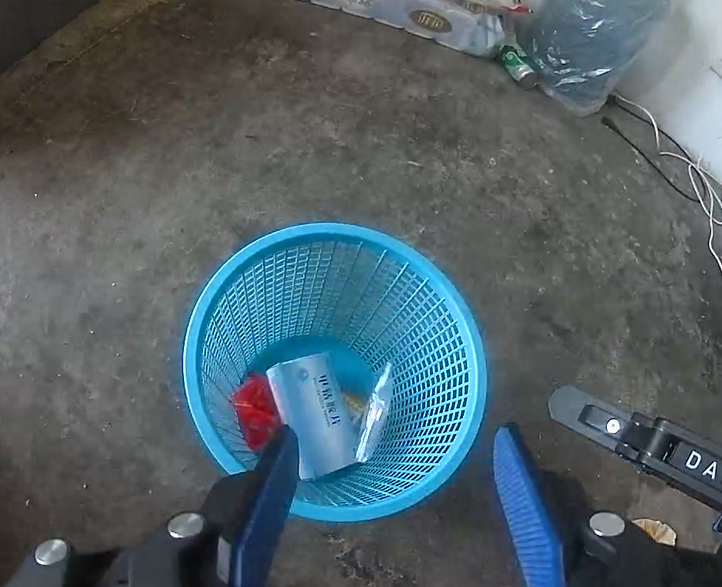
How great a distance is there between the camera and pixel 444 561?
51.7 cm

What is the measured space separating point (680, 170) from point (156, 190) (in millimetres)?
1230

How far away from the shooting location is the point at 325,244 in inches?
16.98

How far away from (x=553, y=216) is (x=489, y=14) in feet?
1.623

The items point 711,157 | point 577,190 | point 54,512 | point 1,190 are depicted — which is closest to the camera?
point 54,512

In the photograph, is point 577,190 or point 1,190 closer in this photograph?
point 1,190

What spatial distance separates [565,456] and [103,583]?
0.674 m

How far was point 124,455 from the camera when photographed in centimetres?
48.4

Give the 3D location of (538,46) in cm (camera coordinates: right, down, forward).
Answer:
(38.7, -56.3, 91.6)

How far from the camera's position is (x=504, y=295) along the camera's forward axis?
2.310 ft

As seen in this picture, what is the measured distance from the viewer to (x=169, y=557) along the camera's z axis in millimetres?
70

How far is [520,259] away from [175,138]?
1.920 feet

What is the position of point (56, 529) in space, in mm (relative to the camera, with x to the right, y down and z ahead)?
(-365, 267, 423)

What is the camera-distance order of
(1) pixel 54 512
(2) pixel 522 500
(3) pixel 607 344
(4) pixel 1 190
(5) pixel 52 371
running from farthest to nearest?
(3) pixel 607 344 > (4) pixel 1 190 > (5) pixel 52 371 > (1) pixel 54 512 > (2) pixel 522 500

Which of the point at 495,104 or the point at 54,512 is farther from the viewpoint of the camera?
the point at 495,104

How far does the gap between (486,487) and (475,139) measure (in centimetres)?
60.6

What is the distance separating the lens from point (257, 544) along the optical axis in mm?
82

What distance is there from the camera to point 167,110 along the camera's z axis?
0.700 metres

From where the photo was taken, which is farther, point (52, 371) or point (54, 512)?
point (52, 371)

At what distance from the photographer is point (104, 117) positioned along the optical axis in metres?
0.667

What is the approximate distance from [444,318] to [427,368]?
0.220 ft

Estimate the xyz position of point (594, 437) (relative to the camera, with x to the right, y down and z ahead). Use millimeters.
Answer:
(100, 62, 180)

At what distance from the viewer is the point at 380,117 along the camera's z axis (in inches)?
31.39
